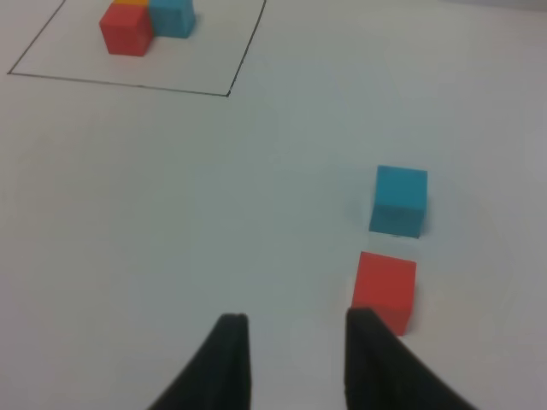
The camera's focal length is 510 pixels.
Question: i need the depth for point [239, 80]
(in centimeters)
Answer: The depth is 55.4 cm.

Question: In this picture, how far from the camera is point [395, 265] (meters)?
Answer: About 0.363 m.

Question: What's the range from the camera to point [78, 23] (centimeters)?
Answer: It's roughly 62.7 cm from the lens.

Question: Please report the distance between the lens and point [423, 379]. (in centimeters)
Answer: It's roughly 8.6 cm from the lens.

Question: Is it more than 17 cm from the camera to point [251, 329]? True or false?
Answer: True.

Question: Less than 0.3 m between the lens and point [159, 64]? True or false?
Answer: False.

